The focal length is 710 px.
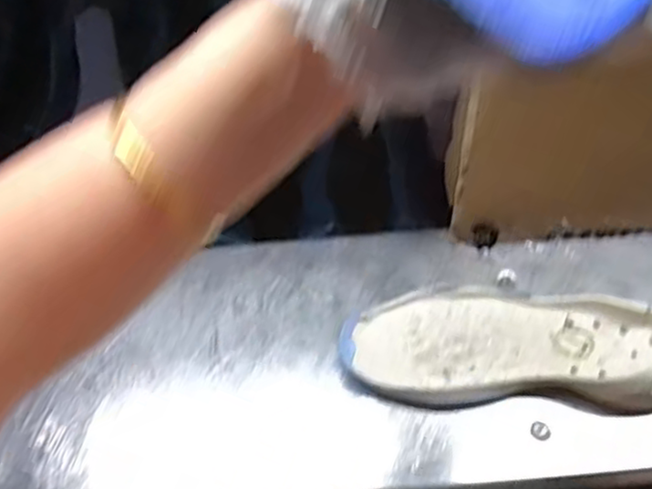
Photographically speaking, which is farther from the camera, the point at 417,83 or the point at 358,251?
the point at 358,251

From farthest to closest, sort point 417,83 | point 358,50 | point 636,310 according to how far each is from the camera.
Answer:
point 636,310
point 417,83
point 358,50

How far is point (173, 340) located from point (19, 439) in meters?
0.144

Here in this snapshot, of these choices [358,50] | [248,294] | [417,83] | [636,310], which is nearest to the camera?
[358,50]

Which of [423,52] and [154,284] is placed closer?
[423,52]

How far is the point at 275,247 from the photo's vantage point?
67.8 centimetres

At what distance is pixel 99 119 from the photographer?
0.269 m

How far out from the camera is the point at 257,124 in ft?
0.853

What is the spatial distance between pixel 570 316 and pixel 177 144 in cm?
44.5

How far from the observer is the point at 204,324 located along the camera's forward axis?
633 millimetres

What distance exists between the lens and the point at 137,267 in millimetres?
282

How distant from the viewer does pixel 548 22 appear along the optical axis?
0.210 meters

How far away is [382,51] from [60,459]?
47.1cm

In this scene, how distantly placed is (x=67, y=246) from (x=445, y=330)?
0.403 metres

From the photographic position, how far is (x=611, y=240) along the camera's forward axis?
2.187 feet

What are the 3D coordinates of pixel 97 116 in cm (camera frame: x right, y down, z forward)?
(-8.6, -4.8, 27.0)

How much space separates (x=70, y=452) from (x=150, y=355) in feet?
0.321

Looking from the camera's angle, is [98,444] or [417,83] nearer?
[417,83]

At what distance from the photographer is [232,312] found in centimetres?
63.9

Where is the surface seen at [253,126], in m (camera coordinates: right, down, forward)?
(-0.026, -0.043, 0.260)

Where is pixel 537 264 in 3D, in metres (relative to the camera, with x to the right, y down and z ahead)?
(0.196, 0.018, 0.656)

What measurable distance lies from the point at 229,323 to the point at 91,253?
370 millimetres

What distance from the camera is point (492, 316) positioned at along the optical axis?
0.611m
